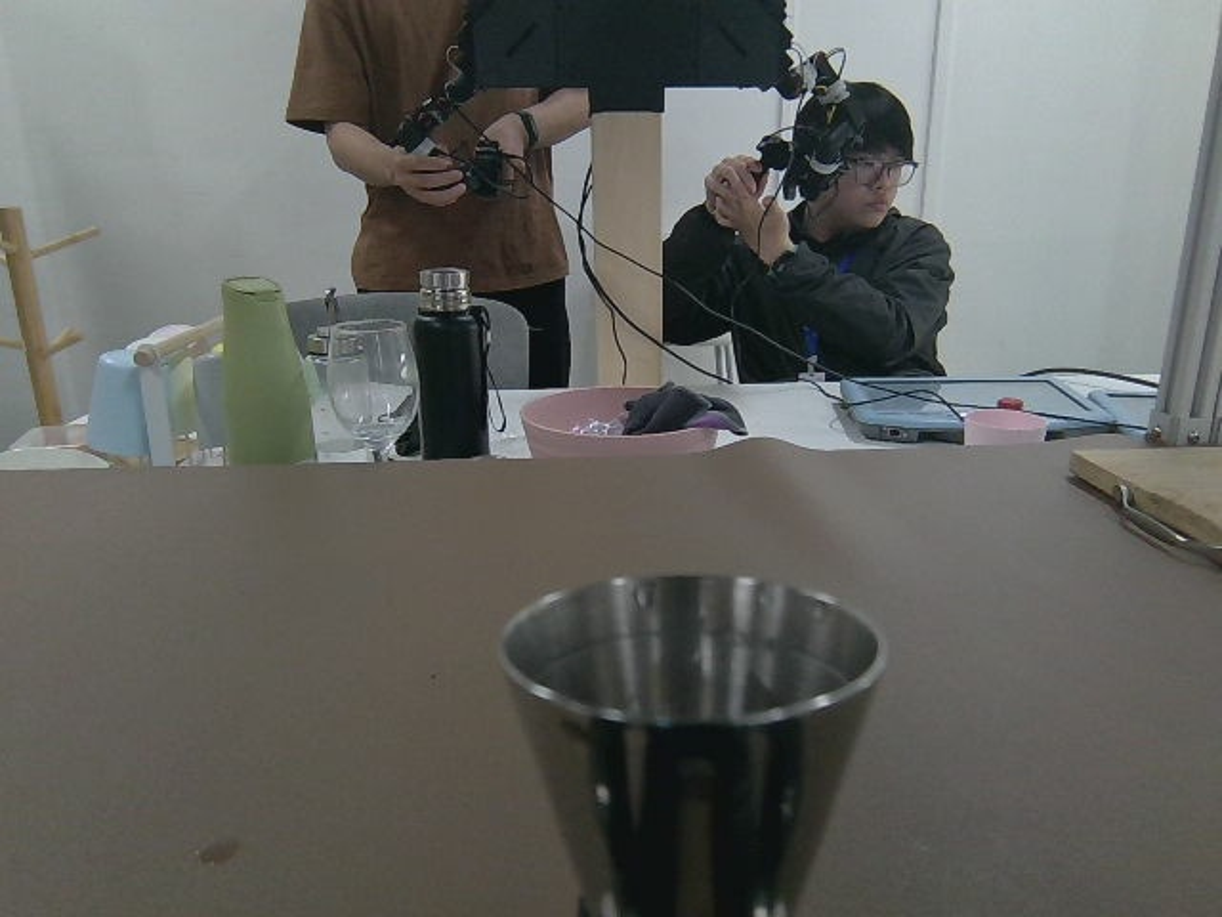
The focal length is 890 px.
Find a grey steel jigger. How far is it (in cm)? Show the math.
Location: (684, 801)
Edge pixels: (533, 746), (850, 746)
Span in pixels = 850 − 533 = 317 px
Physical span ≈ 6.9 cm
Distance from the camera = focal length × physical span / span in pixels = 890 × 6.9 / 317 = 19.4 cm
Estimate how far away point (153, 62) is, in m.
2.29
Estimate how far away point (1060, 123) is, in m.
2.58
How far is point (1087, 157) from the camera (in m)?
2.62
